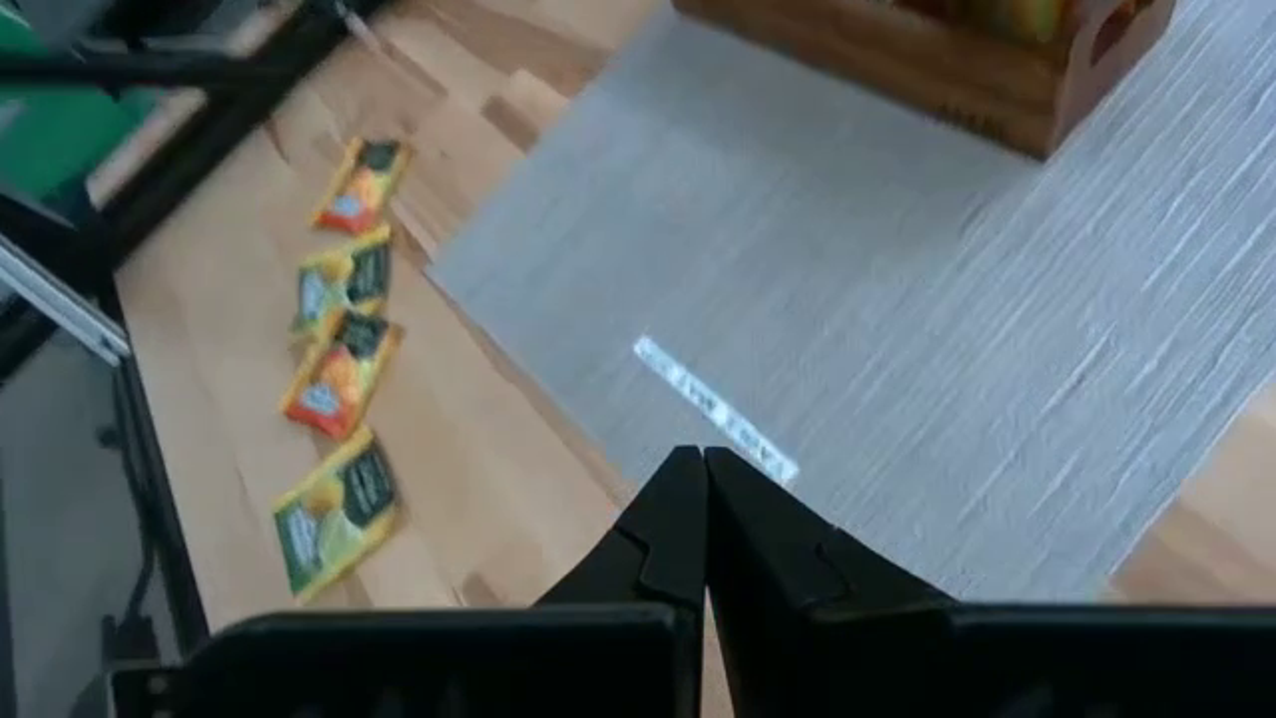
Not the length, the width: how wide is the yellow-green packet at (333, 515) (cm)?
Best guess: 7.8 cm.

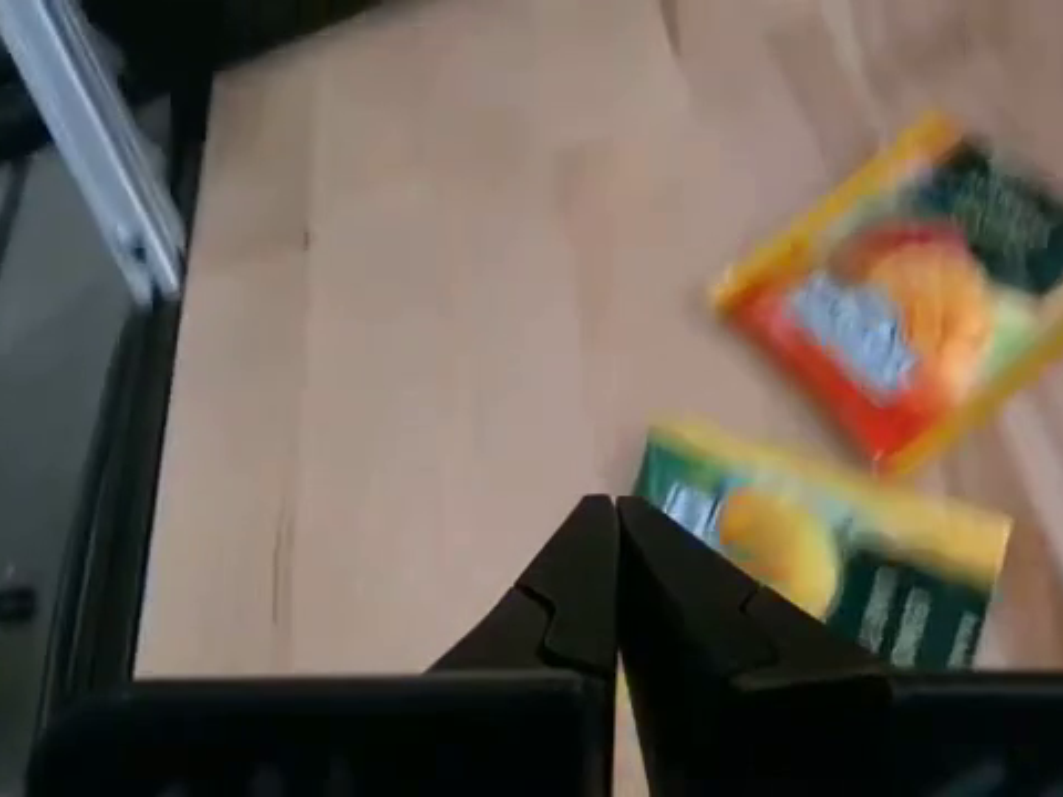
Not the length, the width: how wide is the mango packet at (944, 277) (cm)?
Best guess: 7.4 cm.

